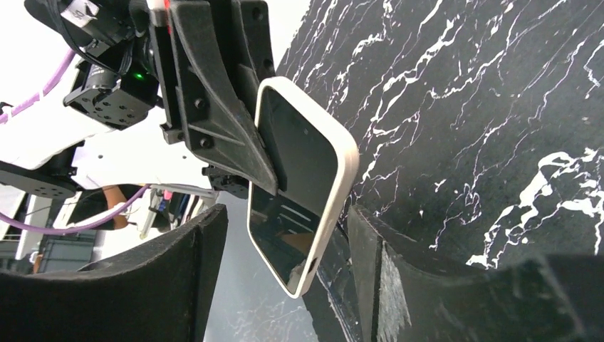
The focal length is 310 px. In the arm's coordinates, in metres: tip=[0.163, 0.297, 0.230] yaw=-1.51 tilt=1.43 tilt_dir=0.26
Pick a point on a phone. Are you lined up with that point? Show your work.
Phone: at (311, 147)
Spot straight below the gripper: (325, 219)
Error right in the picture ≈ 0.015 m, after correcting for the viewing angle (in raw pixels, the point is left of the landing spot)
Error up in the picture ≈ 0.030 m
Picture right, in the arm's axes = (cos(yaw), sin(yaw)) = (cos(-1.51), sin(-1.51)) = (0.061, -0.998)
Picture up, in the arm's axes = (-sin(yaw), cos(yaw)) = (0.998, 0.061)
Move = error right × picture right + error up × picture up = 0.015 × (0.061, -0.998) + 0.030 × (0.998, 0.061) = (0.031, -0.013) m
New position = tip + move = (0.163, 0.297) + (0.031, -0.013) = (0.194, 0.284) m
Length of the move = √(0.031² + (-0.013)²) = 0.034 m
Lined up (within 0.02 m)? 0.034 ≥ 0.02, so no
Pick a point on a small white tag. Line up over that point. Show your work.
Small white tag: at (74, 13)
Spot straight below the gripper: (325, 219)
Error right in the picture ≈ -0.086 m
Error up in the picture ≈ 0.146 m
Picture right, in the arm's axes = (cos(yaw), sin(yaw)) = (cos(-1.51), sin(-1.51)) = (0.061, -0.998)
Picture up, in the arm's axes = (-sin(yaw), cos(yaw)) = (0.998, 0.061)
Move = error right × picture right + error up × picture up = -0.086 × (0.061, -0.998) + 0.146 × (0.998, 0.061) = (0.140, 0.095) m
New position = tip + move = (0.163, 0.297) + (0.140, 0.095) = (0.303, 0.392) m
Length of the move = √(0.140² + 0.095²) = 0.169 m
Lined up before moving (within 0.02 m)? 0.169 ≥ 0.02, so no
